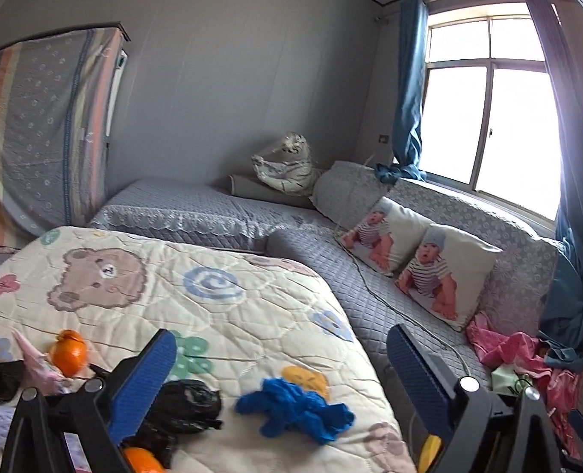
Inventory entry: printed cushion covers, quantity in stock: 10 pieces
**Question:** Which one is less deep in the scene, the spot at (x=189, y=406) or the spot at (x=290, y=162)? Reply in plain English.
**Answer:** The closer one is the spot at (x=189, y=406).

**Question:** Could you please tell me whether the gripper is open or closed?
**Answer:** It is open.

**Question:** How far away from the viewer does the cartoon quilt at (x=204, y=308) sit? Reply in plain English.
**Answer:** Approximately 0.39 metres.

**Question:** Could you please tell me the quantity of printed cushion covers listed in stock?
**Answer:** The entry lists 10 pieces in stock.

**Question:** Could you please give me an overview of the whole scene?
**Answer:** This is a room with grey walls, a grey quilted L-shaped sofa and a bright window with blue curtains. In front is a surface covered by a cream quilt with cartoon patterns, with several blue, black, orange and pink items lying on it. Two cushions printed with a child's picture rest on the sofa, and a reddish cloth lies at the right.

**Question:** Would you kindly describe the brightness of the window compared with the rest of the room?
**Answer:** Very bright, overexposed window; dimmer room.

